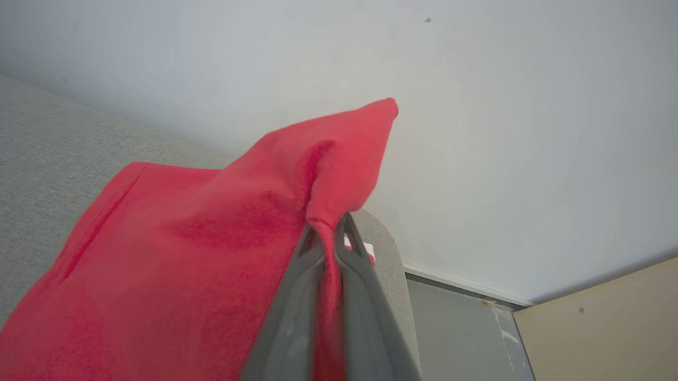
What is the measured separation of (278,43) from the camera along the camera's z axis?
315 mm

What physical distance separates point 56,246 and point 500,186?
1.892 feet

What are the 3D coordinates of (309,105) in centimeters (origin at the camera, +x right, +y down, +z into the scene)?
(-4.5, -14.9, 37.1)

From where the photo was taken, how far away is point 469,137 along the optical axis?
40.3 cm

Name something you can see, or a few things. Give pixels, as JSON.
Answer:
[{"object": "garment", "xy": [212, 254]}]

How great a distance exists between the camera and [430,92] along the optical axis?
0.354 metres

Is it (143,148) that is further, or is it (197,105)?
(197,105)

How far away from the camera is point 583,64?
1.052ft

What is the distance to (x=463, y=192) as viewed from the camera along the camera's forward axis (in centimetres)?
48.5

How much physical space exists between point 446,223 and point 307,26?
43.4cm

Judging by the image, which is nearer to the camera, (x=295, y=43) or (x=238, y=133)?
(x=295, y=43)

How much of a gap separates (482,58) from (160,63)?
41.4 cm

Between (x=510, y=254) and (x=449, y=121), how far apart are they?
1.379 feet

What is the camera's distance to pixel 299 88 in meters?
0.354

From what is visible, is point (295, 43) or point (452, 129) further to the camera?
point (452, 129)

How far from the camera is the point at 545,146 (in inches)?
16.12

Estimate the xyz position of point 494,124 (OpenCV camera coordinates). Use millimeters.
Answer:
(231, -127, 386)

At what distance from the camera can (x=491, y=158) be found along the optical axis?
16.90 inches
